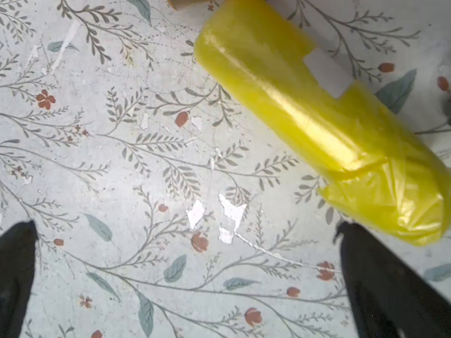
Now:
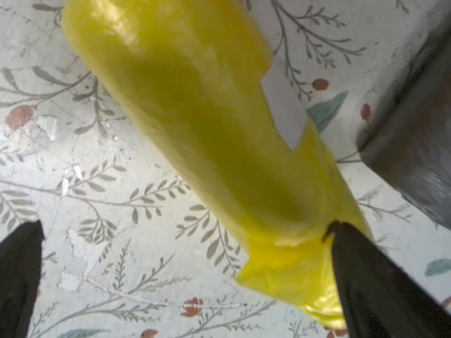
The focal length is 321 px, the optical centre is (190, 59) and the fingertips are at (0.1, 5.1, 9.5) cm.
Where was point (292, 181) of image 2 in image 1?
[342, 120]
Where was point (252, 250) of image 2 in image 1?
[329, 177]
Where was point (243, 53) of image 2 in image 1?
[289, 44]
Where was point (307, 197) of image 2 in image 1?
[356, 130]
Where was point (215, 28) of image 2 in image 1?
[266, 34]
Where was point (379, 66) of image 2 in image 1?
[441, 43]
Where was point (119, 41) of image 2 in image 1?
[218, 52]
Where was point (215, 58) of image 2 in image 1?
[269, 50]
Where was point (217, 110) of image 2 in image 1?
[279, 81]
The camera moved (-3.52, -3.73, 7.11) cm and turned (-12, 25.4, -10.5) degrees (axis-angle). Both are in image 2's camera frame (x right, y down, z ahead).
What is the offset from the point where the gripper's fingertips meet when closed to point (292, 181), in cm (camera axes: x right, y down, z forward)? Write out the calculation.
In image 1: (342, 120)
Lens distortion: small
Corrected for the turn = (342, 120) rotated by (12, -25.4, 10.5) degrees = (183, 60)
Disparity in y = 60 - 181 = -121 px
Pixels from centre = 60 - 59 = 1 px
Depth = (focal length * move down - pixels from centre * move ahead) / disparity = (321 * (-3.73) - 1 * 7.11) / (-121) = (-1197.33 - 7.11) / (-121) = -1204.44 / (-121) = 10.0 cm
Right of the camera ~ 3.2 cm
Down from the camera ~ 3.6 cm
From the fingertips = (right, down, depth) - fingertips = (3.2, 3.6, 10.0) - (0.1, 5.1, 9.5) = (3.1, -1.5, 0.5) cm
Would the fingertips close on that exact spot? maybe
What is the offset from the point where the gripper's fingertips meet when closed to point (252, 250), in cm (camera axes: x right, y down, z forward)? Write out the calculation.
In image 1: (329, 177)
Lens distortion: small
Corrected for the turn = (329, 177) rotated by (12, -25.4, 10.5) degrees = (161, 107)
Disparity in y = 107 - 250 = -143 px
Pixels from centre = 107 - 59 = 48 px
Depth = (focal length * move down - pixels from centre * move ahead) / disparity = (321 * (-3.73) - 48 * 7.11) / (-143) = (-1197.33 - 341.28) / (-143) = -1538.61 / (-143) = 10.8 cm
Right of the camera ~ 2.1 cm
Down from the camera ~ 6.0 cm
From the fingertips = (right, down, depth) - fingertips = (2.1, 6.0, 10.8) - (0.1, 5.1, 9.5) = (2.0, 0.9, 1.3) cm
Would the fingertips close on that exact spot? maybe
